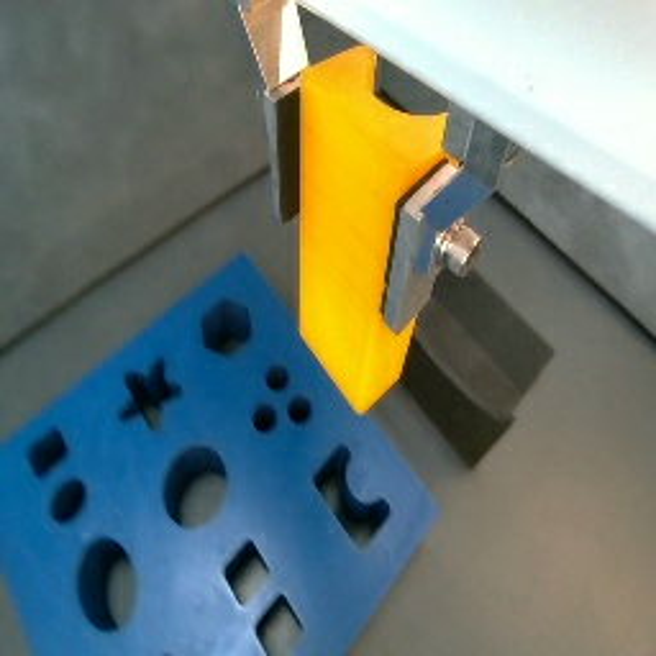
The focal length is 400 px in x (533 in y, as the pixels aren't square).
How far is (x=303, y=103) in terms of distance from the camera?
5.20 inches

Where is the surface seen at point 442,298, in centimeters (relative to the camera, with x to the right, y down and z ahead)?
(12.1, -2.4, 40.0)

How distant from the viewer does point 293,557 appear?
0.258m

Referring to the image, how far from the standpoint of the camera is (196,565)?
25.3 centimetres

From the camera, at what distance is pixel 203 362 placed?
311 mm

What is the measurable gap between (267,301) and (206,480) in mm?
120

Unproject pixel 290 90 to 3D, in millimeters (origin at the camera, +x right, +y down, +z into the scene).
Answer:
(-10, -59, 131)

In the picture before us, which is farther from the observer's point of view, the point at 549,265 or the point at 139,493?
the point at 549,265

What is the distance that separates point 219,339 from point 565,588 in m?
0.320

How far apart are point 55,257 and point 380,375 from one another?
337 millimetres

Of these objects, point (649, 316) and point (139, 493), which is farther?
point (649, 316)

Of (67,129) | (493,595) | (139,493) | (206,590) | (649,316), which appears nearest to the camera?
(206,590)

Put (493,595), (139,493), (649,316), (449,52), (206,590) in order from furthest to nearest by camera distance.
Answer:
(649,316), (493,595), (139,493), (206,590), (449,52)

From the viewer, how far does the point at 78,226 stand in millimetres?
374

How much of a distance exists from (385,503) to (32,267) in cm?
34.3

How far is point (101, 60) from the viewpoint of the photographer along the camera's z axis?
1.209 feet

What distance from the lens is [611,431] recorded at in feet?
1.190

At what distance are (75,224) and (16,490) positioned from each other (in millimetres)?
191

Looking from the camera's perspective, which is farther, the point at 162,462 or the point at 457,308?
the point at 457,308

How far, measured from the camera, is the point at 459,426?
327 millimetres

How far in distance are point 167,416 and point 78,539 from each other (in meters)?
0.079

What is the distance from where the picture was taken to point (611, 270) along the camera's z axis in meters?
0.416

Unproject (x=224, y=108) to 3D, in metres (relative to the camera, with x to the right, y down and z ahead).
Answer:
(-0.104, -0.180, 0.432)
